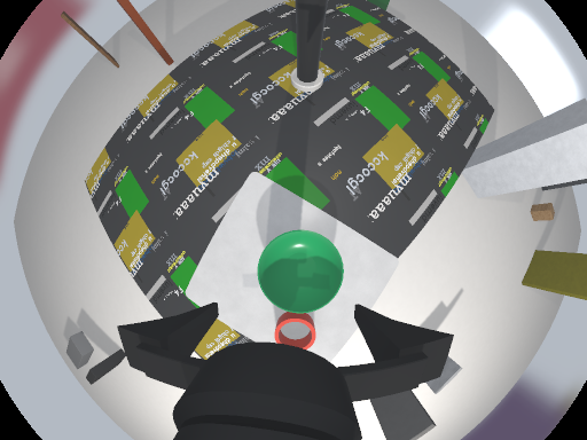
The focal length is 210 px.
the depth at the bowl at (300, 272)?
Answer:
I'd say 467 millimetres.
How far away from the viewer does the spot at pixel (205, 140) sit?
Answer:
It's about 487 millimetres away.
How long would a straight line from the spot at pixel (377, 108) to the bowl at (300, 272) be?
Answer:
It comes to 477 millimetres.
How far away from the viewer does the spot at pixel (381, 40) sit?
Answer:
491 millimetres.
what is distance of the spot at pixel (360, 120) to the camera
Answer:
About 481 millimetres.
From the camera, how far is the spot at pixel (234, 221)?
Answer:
Roughly 478 millimetres.
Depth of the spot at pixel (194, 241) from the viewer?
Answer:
Its depth is about 479 millimetres.
